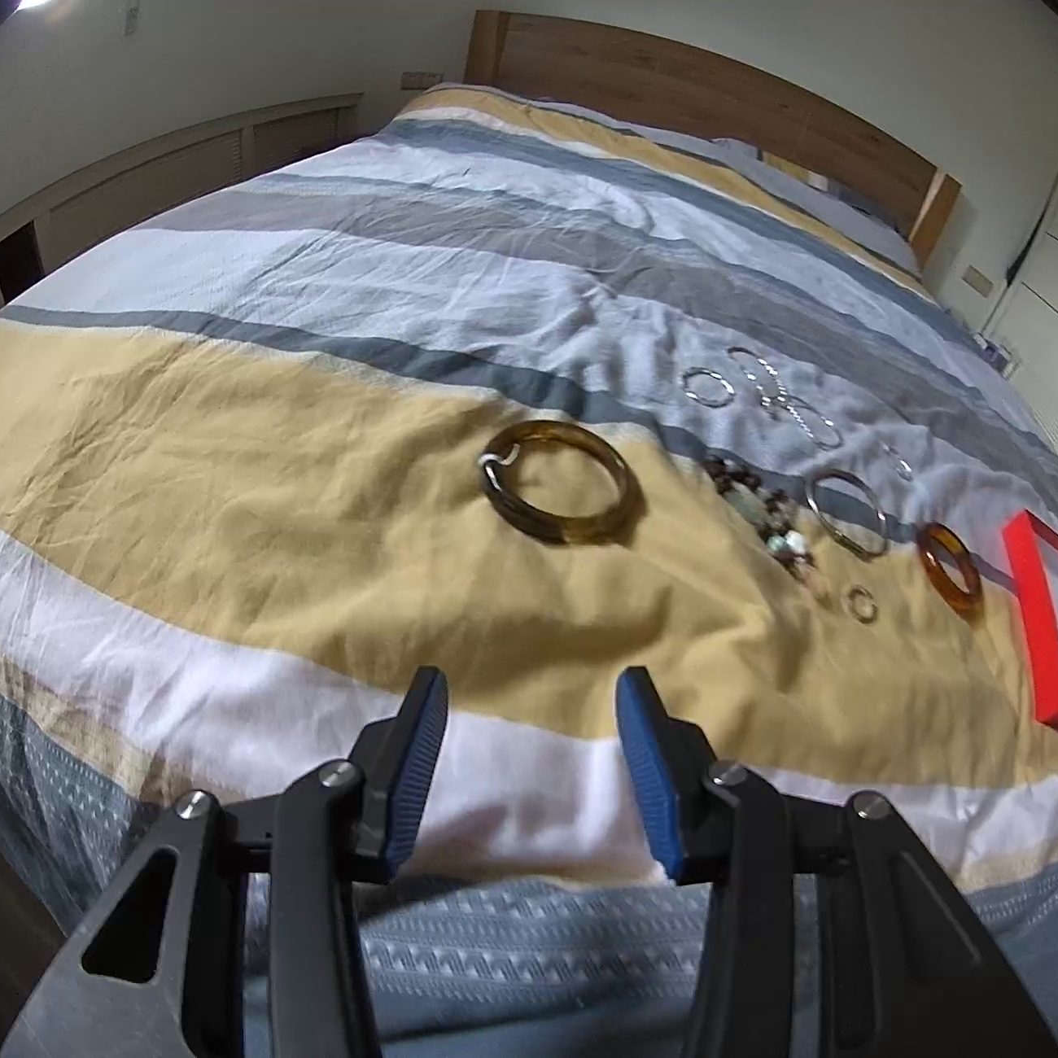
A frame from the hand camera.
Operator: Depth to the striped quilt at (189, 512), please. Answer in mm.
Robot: 189
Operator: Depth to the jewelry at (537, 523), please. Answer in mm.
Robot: 220
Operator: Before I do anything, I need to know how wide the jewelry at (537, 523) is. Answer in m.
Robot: 0.078
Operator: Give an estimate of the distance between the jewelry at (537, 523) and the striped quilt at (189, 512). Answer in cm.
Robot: 16.2
